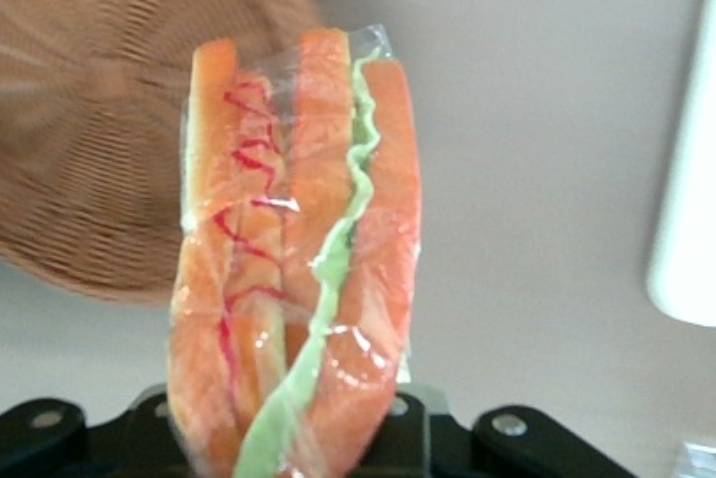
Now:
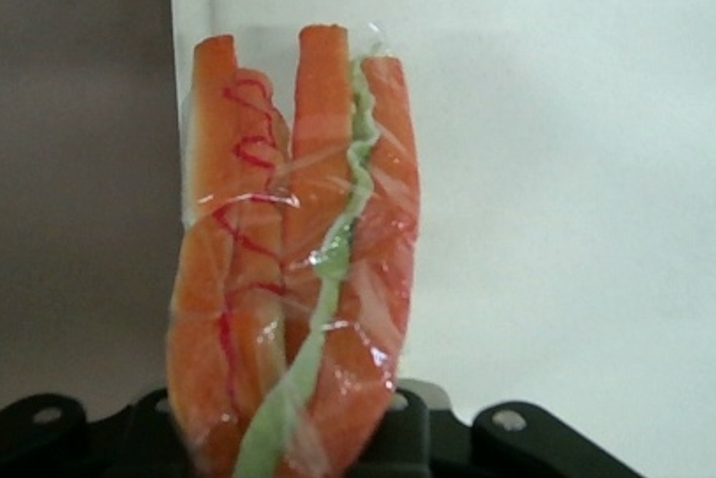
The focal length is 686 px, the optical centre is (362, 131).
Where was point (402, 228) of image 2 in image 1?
moved
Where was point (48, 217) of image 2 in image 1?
[583, 118]
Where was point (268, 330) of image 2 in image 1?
moved
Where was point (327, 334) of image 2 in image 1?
moved
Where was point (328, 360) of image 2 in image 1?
moved
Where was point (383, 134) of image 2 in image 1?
moved
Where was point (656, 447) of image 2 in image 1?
out of view
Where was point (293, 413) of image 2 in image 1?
moved
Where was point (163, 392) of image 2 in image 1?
on the gripper
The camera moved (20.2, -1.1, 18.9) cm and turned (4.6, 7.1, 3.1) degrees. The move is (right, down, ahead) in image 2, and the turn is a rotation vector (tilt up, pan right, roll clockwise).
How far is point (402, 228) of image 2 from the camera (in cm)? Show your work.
Same point in image 1: it moved, so can't triangulate
Depth ≈ 12.3 cm
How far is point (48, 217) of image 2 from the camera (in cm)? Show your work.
Same point in image 1: (583, 118)
Lens distortion: small
Without the rotation = (583, 118) rotated by (-4.6, -7.1, -3.1) degrees = (493, 163)
Parallax in x = 493 - 48 = 445 px
Pixels from centre = 493 - 362 = 131 px
Depth = (focal length · move right - pixels from centre · move ahead) / parallax = (686 · 20.2 - 131 · 18.9) / 445 = (13857.2 - 2475.9) / 445 = 11381.3 / 445 = 25.6 cm
